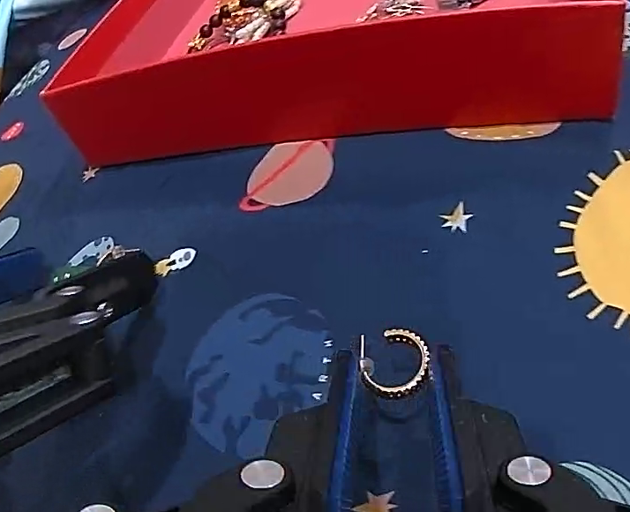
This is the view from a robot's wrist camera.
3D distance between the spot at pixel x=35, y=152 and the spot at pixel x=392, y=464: 27.8 cm
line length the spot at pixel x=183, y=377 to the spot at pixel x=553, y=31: 16.3 cm
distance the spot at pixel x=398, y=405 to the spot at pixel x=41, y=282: 15.9 cm
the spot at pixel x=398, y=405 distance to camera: 14.4 cm
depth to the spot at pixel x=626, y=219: 15.1 cm
